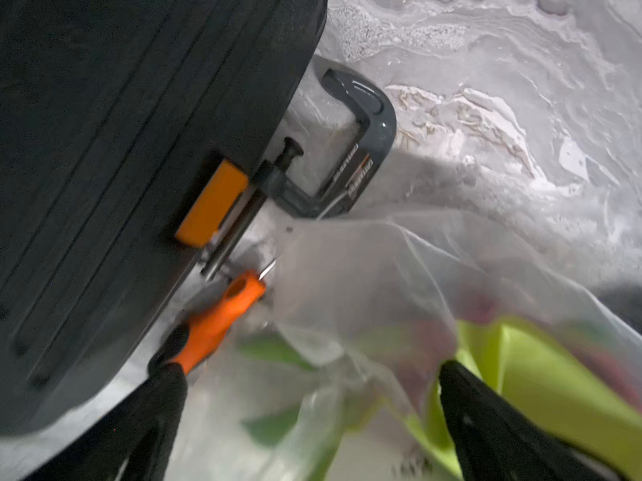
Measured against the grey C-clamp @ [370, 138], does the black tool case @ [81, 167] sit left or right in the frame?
Left.
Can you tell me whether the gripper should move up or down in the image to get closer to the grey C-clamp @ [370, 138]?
Up.
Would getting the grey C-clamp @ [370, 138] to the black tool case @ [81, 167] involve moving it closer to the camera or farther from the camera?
Closer.
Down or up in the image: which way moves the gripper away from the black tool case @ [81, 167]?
Down.
